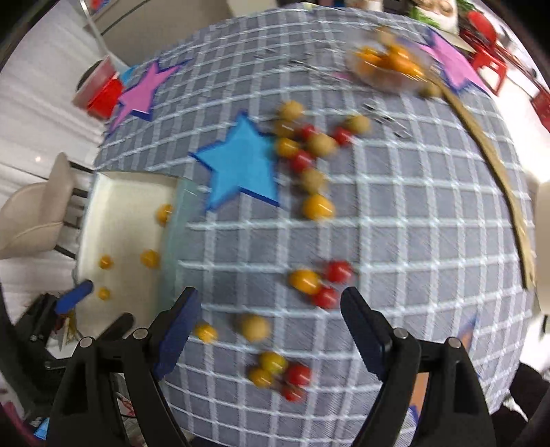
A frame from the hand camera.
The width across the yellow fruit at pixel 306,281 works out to 0.03 m.
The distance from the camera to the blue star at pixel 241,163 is 0.22 m.
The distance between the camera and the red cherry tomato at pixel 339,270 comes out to 0.17 m.
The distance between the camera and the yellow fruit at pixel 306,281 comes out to 0.18 m.
